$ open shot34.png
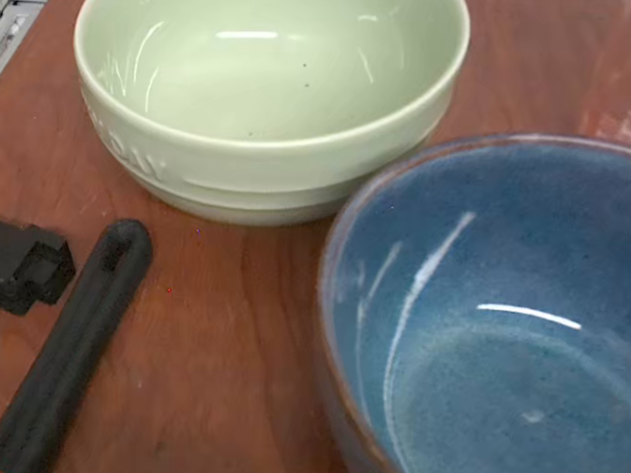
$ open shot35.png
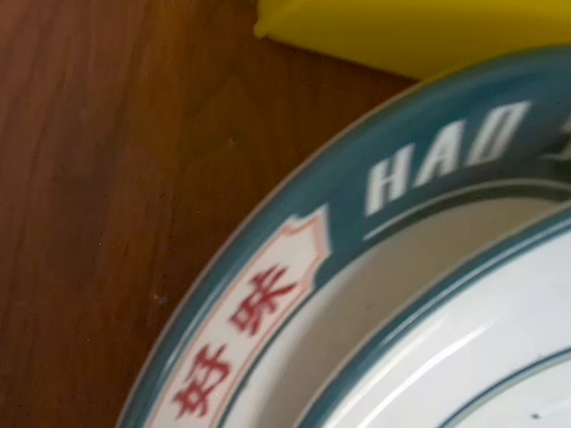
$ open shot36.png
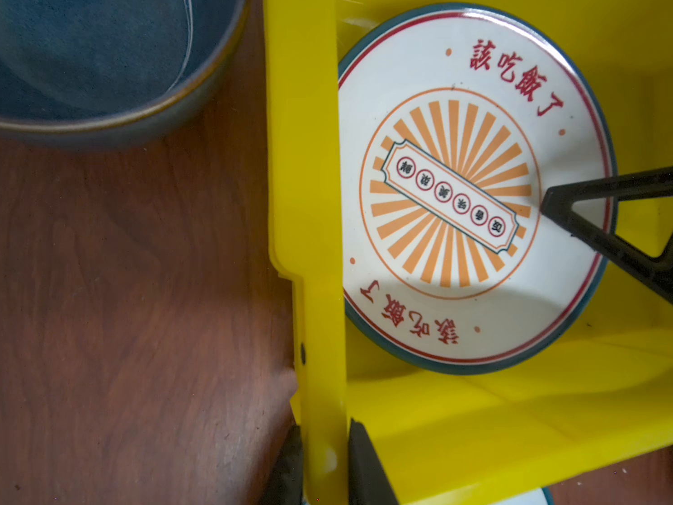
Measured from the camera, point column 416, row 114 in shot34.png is 23 cm away.
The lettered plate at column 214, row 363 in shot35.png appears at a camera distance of 10 cm.
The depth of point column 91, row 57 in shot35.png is 13 cm.
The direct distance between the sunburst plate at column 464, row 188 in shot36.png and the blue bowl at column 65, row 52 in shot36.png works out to 23 cm.
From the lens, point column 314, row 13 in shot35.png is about 13 cm away.
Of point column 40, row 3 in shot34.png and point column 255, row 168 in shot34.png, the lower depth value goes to point column 255, row 168 in shot34.png.
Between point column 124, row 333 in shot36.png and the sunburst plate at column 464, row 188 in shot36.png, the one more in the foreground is point column 124, row 333 in shot36.png.
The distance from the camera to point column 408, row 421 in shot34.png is 23 cm.
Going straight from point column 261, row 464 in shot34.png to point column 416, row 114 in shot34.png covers 12 cm.
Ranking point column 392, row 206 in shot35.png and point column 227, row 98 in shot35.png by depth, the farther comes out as point column 227, row 98 in shot35.png.
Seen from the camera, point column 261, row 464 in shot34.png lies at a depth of 22 cm.
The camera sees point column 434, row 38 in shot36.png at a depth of 19 cm.
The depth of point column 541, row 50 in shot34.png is 38 cm.
